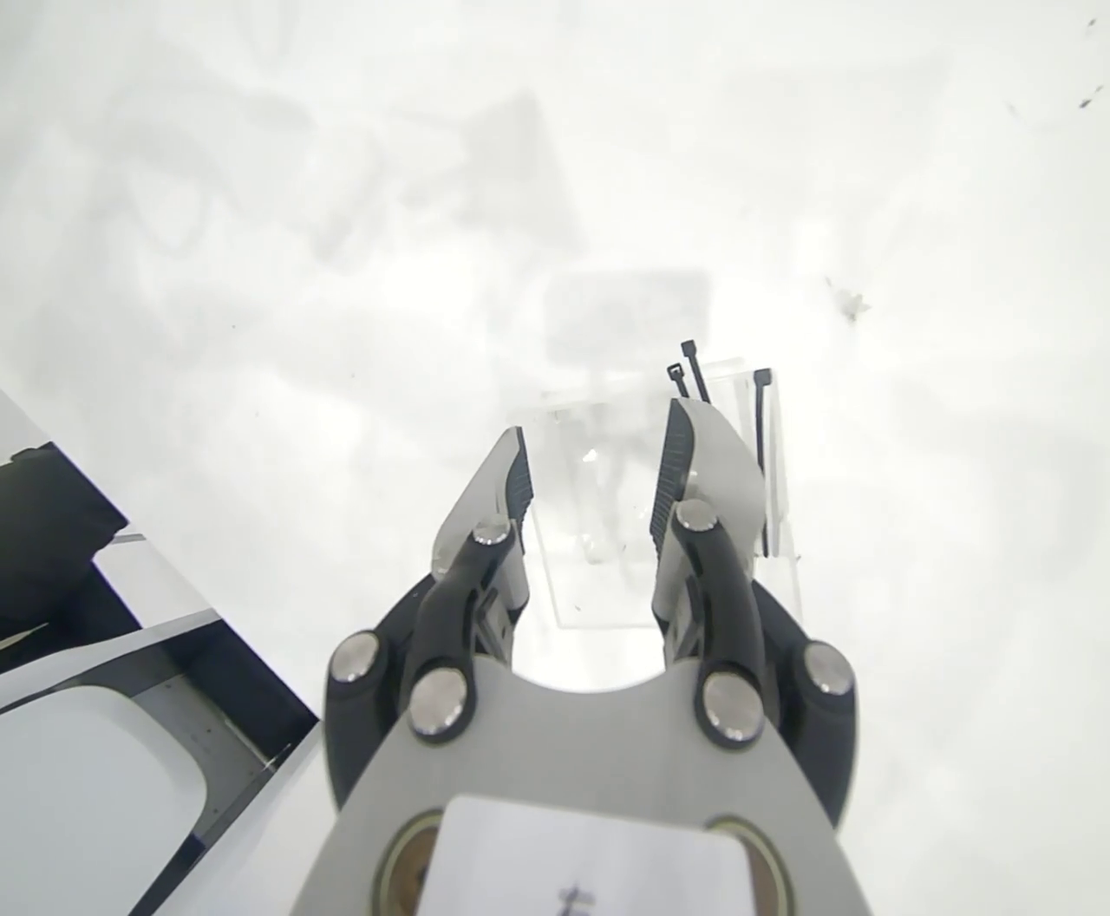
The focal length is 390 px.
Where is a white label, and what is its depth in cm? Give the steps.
Location: (590, 860)
Opposite edges: (432, 856), (748, 856)
Size in the image = 748 - 432 = 316 px
Real size ≈ 3.6 cm
Distance = focal length * real size / size in the image = 390 * 3.6 / 316 = 4.4 cm
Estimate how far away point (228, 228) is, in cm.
19.7
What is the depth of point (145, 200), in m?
0.205
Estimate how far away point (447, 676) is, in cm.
6.0
